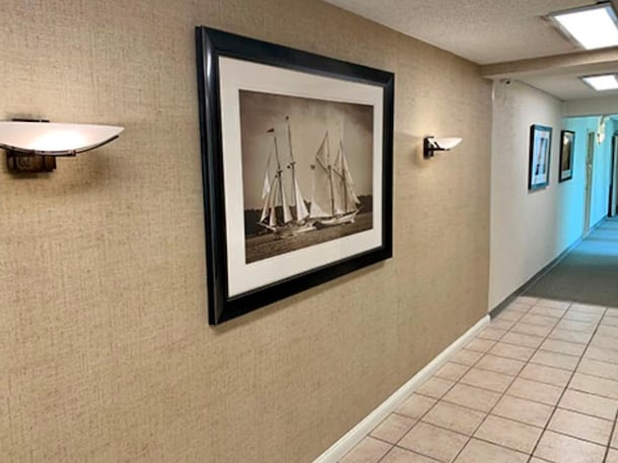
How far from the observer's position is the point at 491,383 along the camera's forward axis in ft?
11.4

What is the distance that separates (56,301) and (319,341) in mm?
1345

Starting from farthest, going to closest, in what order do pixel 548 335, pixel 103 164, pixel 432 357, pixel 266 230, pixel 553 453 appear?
pixel 548 335
pixel 432 357
pixel 553 453
pixel 266 230
pixel 103 164

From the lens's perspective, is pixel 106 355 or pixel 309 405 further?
pixel 309 405

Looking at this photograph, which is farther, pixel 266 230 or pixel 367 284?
pixel 367 284

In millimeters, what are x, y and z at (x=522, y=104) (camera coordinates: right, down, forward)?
(2186, -1303, 5055)

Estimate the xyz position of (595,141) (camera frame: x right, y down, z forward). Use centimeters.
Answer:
(532, -167, 920)

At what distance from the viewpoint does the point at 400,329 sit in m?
3.16

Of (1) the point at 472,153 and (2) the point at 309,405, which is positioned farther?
(1) the point at 472,153

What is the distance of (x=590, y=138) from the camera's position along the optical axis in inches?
353

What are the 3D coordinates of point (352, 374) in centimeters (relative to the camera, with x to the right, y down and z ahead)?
(24, 78, 271)

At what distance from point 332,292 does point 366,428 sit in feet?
3.05

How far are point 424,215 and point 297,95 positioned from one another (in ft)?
4.94

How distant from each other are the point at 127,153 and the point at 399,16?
5.55 ft

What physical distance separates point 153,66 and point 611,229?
10.9m

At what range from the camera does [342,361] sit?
262cm

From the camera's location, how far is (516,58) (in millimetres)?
3683

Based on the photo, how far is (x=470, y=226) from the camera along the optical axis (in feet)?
13.2

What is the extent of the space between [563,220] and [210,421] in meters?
6.88

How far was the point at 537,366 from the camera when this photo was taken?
3.76 m

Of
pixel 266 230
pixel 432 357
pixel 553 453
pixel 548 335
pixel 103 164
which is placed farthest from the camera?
pixel 548 335

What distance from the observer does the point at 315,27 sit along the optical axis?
2.23 meters

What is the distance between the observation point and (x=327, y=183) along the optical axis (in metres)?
2.37
